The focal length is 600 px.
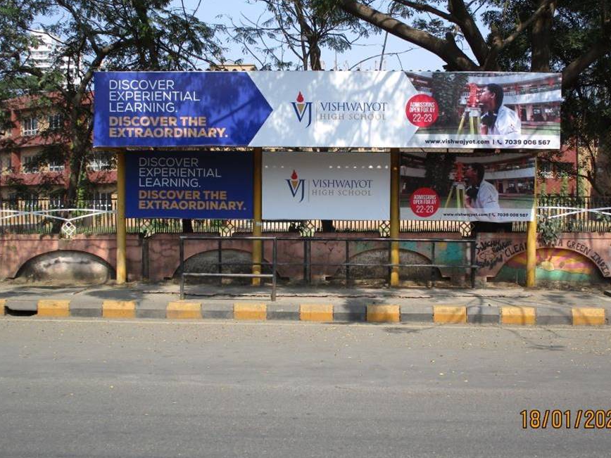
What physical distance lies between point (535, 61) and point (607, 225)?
365 centimetres

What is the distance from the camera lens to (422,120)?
412 inches

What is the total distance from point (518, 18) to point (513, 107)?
5689 mm

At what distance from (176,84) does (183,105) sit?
408 millimetres

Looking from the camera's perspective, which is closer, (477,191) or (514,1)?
(477,191)

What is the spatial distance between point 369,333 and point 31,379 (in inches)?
169

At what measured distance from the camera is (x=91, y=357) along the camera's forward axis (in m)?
6.70

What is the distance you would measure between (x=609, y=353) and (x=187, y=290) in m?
6.70

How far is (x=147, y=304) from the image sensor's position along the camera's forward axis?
31.5 feet

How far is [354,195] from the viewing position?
1115 centimetres

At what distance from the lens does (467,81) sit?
34.3ft

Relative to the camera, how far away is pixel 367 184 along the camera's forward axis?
11.1 metres

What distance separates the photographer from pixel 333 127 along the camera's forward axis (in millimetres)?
10568

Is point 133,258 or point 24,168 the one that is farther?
point 24,168

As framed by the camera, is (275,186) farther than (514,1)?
No

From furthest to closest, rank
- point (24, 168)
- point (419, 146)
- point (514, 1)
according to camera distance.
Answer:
point (24, 168), point (514, 1), point (419, 146)

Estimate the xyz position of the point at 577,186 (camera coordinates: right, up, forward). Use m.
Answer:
(8.41, 1.30, 18.54)

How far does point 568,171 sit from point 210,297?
11881 mm

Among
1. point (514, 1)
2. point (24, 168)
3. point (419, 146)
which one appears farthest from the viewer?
point (24, 168)

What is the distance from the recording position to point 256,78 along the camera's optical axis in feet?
34.9

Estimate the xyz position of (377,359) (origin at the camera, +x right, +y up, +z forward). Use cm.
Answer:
(80, -145, 673)

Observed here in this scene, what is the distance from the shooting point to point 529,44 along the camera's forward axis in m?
14.8

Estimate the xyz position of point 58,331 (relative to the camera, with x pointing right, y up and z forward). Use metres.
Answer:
(-3.35, -1.39, 8.25)
